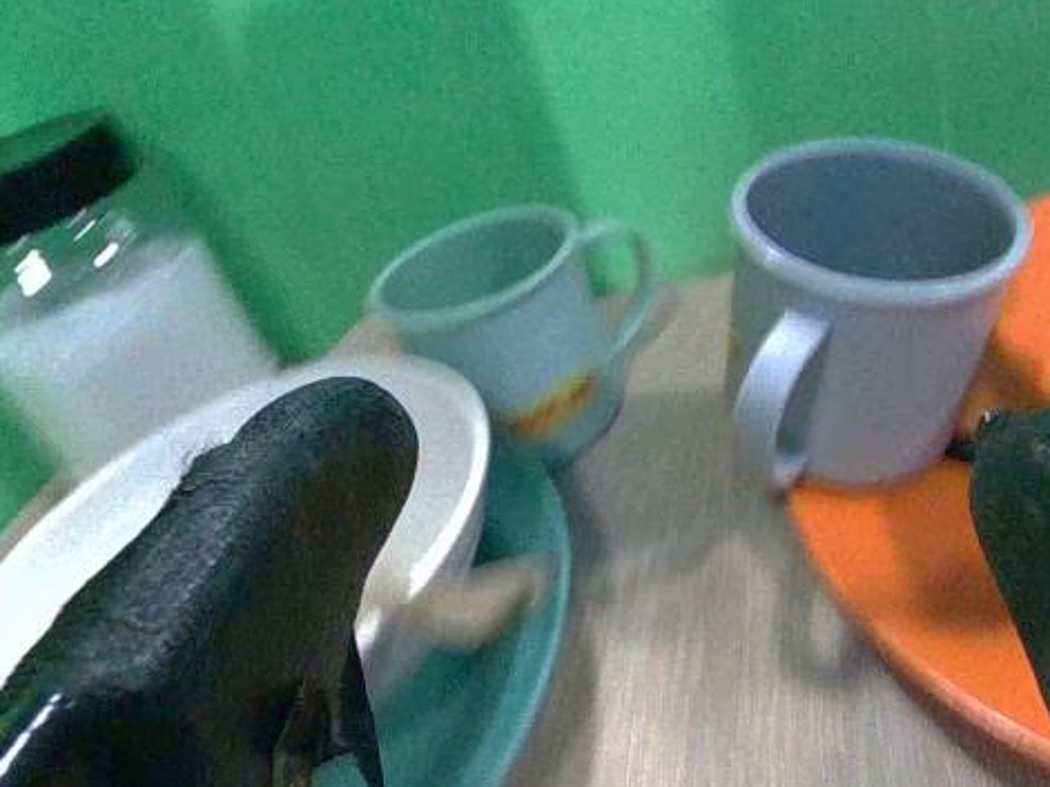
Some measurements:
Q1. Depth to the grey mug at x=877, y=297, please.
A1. 22.4 cm

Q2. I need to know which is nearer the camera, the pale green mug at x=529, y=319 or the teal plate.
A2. the teal plate

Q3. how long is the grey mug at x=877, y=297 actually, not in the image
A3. 10.7 cm

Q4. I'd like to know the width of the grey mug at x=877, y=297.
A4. 7.1 cm

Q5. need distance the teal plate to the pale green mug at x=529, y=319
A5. 13.2 cm

